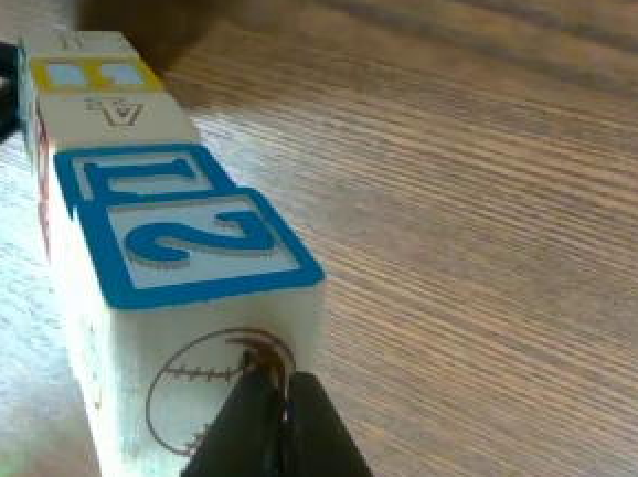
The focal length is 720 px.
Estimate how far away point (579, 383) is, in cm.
17.6
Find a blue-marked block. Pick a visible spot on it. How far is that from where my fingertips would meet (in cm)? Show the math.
Where the fingertips would meet: at (270, 407), depth ≈ 9.5 cm
Blue-marked block: at (186, 248), depth ≈ 10.6 cm
Forward = object depth − fingertip depth = 10.6 − 9.5 = 1.1 cm
Right of the fingertips ≈ -1.2 cm
Down from the fingertips ≈ -1.9 cm
Total distance = √(forward² + right² + down²) = √(1.1² + (-1.2)² + (-1.9)²) = 2.5 cm
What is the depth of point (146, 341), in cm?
9.3
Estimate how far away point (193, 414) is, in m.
0.099
